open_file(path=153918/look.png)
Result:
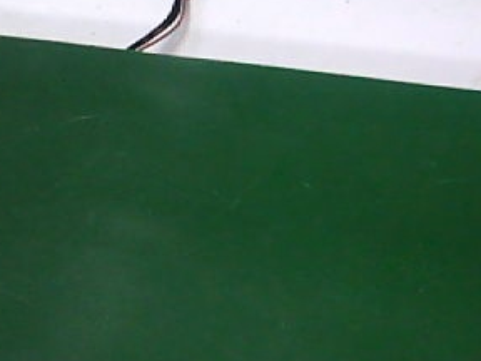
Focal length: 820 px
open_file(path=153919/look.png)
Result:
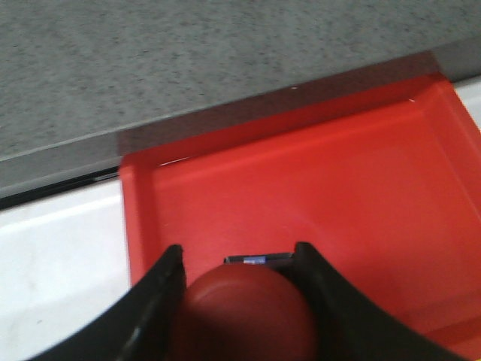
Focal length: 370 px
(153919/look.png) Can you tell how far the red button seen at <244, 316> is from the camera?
88 mm
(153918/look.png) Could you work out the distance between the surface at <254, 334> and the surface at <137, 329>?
41 mm
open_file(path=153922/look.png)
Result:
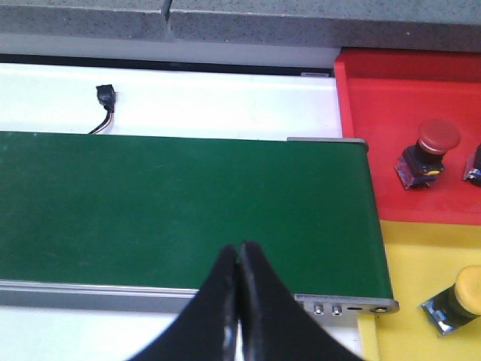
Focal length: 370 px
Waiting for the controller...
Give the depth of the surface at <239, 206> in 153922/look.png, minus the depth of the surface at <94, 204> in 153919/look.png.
-62 mm
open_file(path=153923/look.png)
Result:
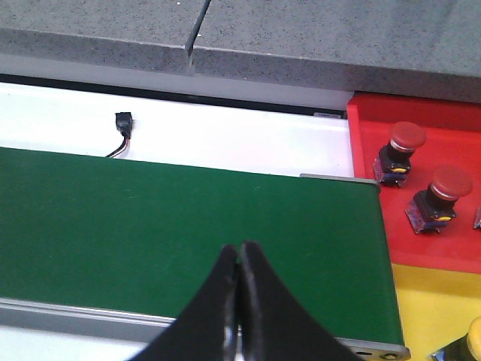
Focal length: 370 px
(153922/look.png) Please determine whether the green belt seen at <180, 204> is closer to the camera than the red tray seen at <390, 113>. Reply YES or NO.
YES
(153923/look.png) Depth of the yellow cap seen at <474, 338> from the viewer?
266 mm
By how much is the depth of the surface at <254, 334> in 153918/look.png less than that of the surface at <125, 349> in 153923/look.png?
45 mm
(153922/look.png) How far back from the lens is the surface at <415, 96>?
486 mm
